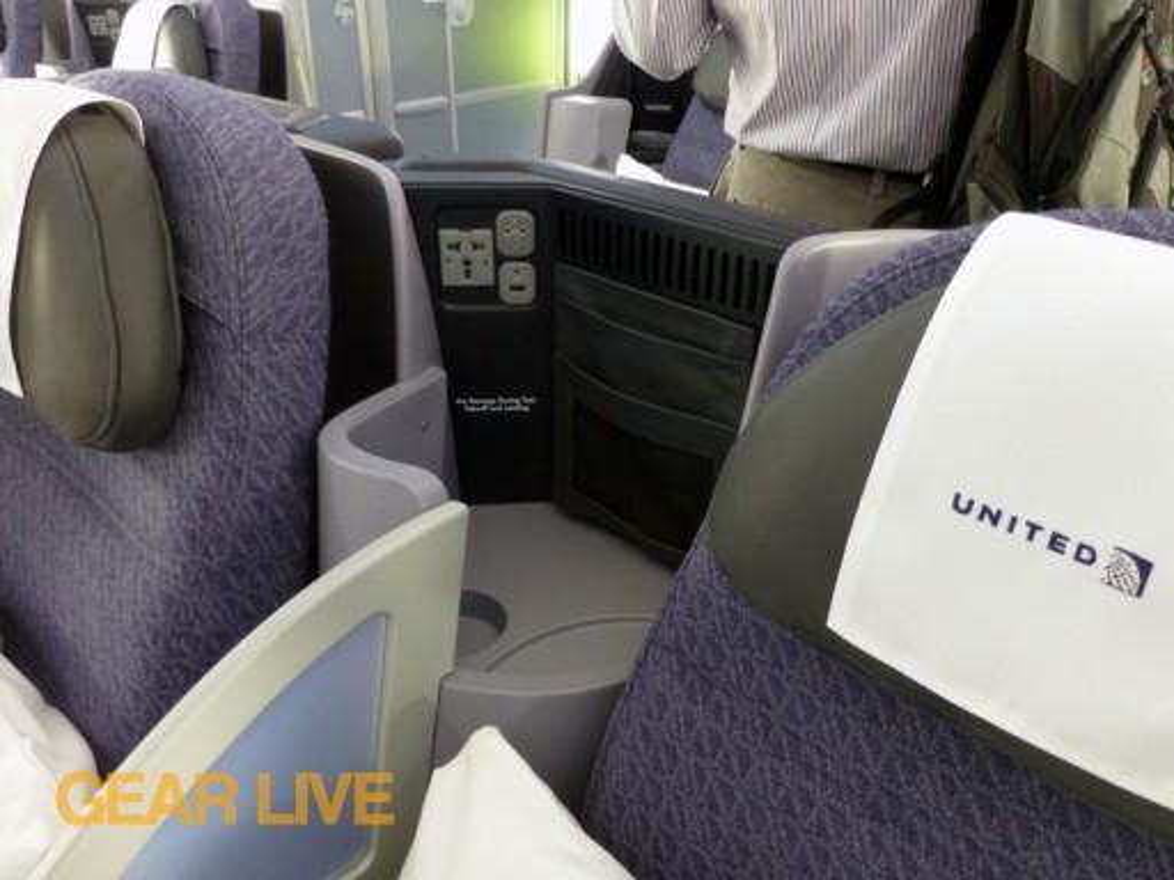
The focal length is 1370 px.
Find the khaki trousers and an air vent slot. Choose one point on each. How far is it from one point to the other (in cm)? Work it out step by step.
Khaki trousers: at (815, 189), depth ~ 210.6 cm
Air vent slot: at (668, 262), depth ~ 162.2 cm
Difference in the image plane ~ 28.9 cm
Depth difference = 210.6 - 162.2 = 48.4 cm
Straight-line distance = sqrt(difference in the image plane**2 + depth difference**2) = sqrt(28.9**2 + 48.4**2) = 56.4 cm
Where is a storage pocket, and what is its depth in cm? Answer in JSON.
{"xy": [643, 409], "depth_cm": 171.8}
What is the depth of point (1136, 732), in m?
1.01
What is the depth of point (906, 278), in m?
1.12
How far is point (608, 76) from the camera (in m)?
3.78
